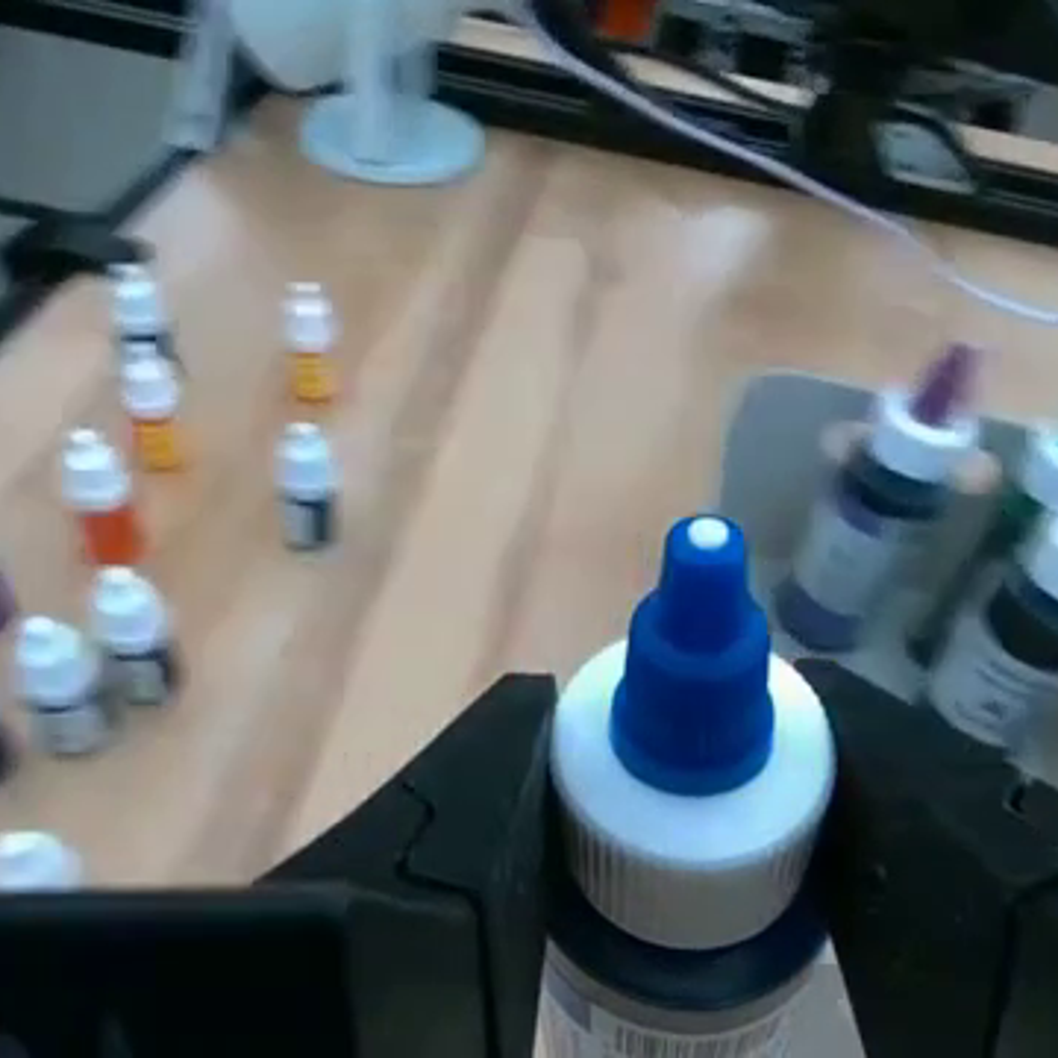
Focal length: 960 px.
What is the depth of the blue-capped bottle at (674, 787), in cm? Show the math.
Actual span ≈ 2.4 cm
Edges: (556, 784), (829, 791)
Span in pixels = √((829 - 556)² + (791 - 784)²) = 273 px
Distance = focal length · actual span / span in pixels = 960 · 2.4 / 273 = 8.4 cm
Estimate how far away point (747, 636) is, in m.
0.079
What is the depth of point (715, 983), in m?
0.087
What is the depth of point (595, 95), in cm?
60.4
